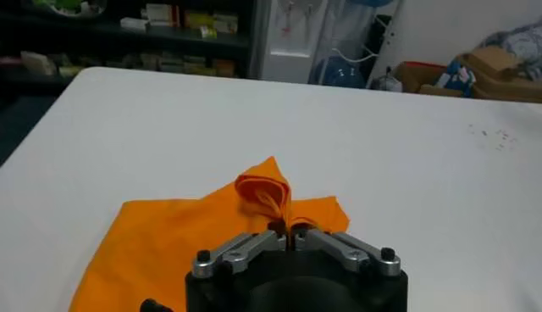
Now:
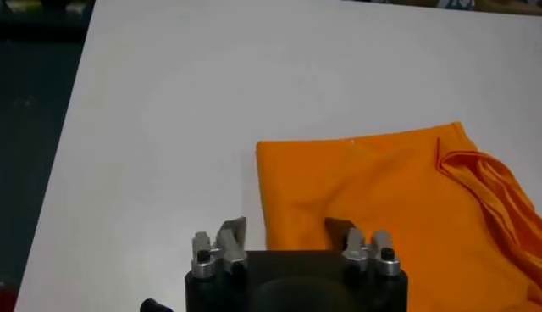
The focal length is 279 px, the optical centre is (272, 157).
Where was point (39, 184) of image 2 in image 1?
hidden
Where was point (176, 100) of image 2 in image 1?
[92, 163]
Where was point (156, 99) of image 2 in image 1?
[76, 161]
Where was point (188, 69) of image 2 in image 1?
[115, 139]
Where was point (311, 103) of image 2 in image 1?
[207, 172]
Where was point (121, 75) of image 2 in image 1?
[59, 141]
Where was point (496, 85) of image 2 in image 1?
[407, 163]
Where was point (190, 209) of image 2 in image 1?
[55, 252]
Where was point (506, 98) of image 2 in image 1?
[411, 176]
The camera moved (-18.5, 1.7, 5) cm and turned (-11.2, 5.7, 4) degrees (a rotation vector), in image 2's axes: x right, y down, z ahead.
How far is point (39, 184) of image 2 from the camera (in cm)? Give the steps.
Match in image 1: hidden, so can't triangulate
Estimated depth ≈ 104.2 cm
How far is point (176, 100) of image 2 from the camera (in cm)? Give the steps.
Match in image 1: (92, 163)
Lens distortion: small
With the camera's turn undone = (92, 163) rotated by (11.2, -5.7, -4) degrees = (46, 121)
Shift in x = 46 - 176 = -130 px
Pixels from centre = 46 - 272 = -226 px
Depth = (focal length × move right - pixels from centre × move ahead) / shift = (279 × (-18.5) - (-226) × 5) / (-130) = (-5161.5 - (-1130)) / (-130) = -4031.5 / (-130) = 31.0 cm
